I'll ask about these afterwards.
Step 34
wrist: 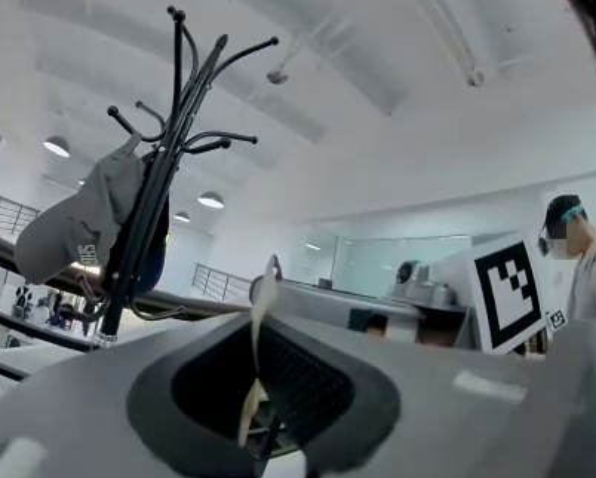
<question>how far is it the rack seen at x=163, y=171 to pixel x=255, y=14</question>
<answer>251 centimeters</answer>
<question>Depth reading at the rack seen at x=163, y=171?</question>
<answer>35 centimeters</answer>
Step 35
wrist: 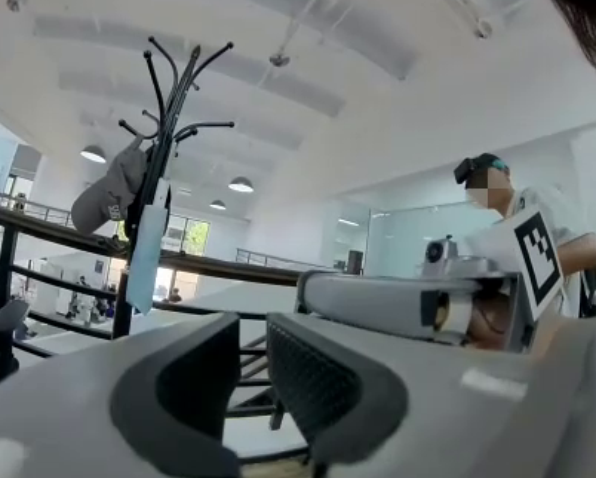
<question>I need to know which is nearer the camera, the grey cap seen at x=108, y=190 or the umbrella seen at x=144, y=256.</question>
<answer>the grey cap</answer>
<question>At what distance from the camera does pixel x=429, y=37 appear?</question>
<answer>183 centimeters</answer>
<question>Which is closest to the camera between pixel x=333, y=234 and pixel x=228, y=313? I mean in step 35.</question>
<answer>pixel x=228, y=313</answer>
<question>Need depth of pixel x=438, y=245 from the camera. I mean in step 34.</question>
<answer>402 centimeters</answer>
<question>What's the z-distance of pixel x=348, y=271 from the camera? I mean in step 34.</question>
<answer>531 centimeters</answer>
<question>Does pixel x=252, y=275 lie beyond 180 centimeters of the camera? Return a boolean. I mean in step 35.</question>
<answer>false</answer>
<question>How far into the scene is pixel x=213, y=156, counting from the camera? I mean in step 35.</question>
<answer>473 centimeters</answer>
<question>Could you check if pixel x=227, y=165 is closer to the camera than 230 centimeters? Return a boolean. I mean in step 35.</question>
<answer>false</answer>
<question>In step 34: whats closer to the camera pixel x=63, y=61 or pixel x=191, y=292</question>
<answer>pixel x=63, y=61</answer>
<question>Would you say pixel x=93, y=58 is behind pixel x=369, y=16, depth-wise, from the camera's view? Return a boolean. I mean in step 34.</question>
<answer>true</answer>
